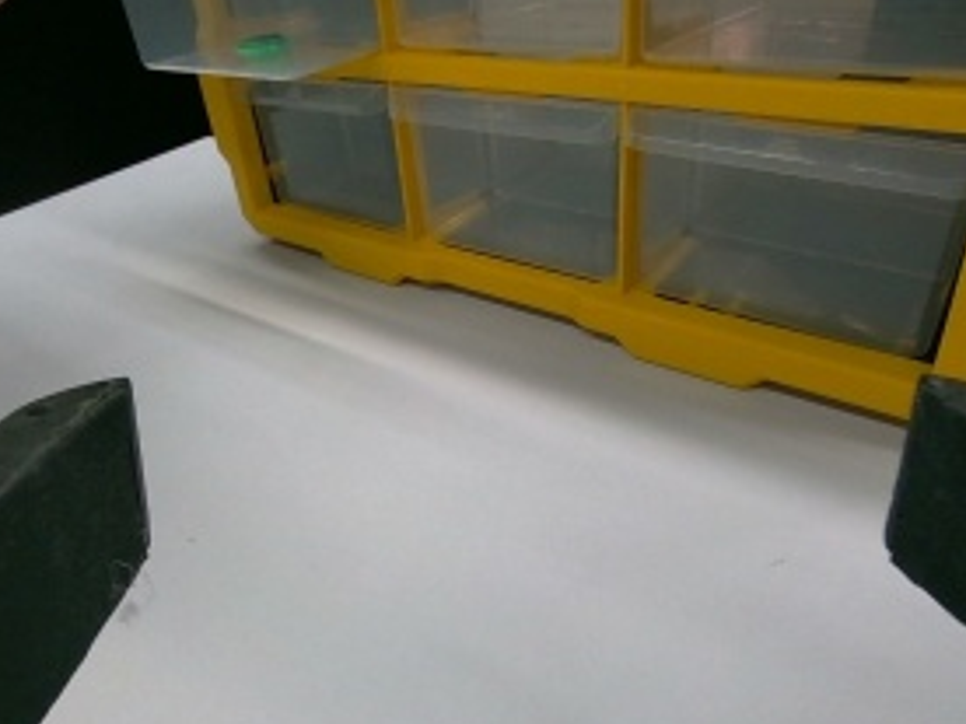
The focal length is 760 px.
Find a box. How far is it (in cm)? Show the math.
Location: (806, 222)
Opposite edges: (641, 218), (962, 250)
Size in the image = sqrt((962 - 641)^2 + (250 - 218)^2) = 323 px
True size ≈ 11.1 cm
Depth = focal length * true size / size in the image = 760 * 11.1 / 323 = 26.1 cm
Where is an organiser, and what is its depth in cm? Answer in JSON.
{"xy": [687, 138], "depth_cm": 27.0}
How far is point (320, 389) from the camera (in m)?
0.337
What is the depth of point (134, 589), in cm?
24.7
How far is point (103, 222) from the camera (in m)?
0.552
